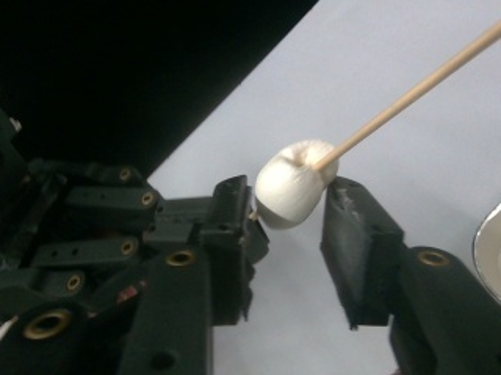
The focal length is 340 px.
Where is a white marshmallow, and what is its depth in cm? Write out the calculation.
Position in the image: (291, 185)
Endpoints: (273, 158), (317, 202)
Span in pixels = sqrt((317 - 273)^2 + (202 - 158)^2) = 62 px
Real span: about 1.7 cm
Distance from the camera = focal length * real span / span in pixels = 340 * 1.7 / 62 = 9.3 cm
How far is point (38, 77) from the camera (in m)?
0.590
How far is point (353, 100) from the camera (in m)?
0.288
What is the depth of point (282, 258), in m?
0.245
